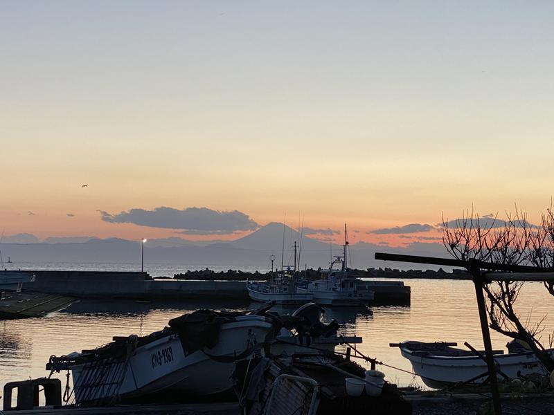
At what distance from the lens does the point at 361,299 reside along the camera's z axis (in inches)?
3009

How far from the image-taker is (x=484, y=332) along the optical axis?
8102mm

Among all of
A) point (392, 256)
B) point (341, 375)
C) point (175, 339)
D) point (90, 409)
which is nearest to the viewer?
point (392, 256)

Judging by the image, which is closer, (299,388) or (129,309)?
(299,388)

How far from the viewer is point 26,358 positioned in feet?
113

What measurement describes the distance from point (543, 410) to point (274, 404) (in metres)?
6.82

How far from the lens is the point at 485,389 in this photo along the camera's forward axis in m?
16.1

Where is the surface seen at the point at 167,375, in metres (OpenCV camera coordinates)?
(-3.04, 4.66, 16.16)

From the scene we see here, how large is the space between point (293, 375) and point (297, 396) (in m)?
0.36

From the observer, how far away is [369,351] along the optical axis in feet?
130

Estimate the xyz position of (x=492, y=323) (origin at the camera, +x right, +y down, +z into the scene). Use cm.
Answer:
(735, 395, 1984)

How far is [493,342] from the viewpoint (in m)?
43.7

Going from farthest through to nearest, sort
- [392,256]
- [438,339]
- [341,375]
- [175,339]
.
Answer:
[438,339] > [175,339] > [341,375] > [392,256]

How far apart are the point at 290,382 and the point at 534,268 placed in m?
4.31

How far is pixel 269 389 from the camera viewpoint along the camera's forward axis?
10.7 meters

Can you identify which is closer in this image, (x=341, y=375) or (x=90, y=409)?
(x=341, y=375)

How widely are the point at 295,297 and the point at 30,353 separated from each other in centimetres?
4227

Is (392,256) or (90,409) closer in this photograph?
(392,256)

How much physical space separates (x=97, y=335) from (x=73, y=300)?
36.0 m

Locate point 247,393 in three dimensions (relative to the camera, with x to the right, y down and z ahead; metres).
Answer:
(-0.57, 3.64, 11.38)

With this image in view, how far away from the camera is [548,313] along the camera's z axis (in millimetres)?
76750

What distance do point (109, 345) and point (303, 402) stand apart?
10301mm

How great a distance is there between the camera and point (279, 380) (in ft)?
33.2
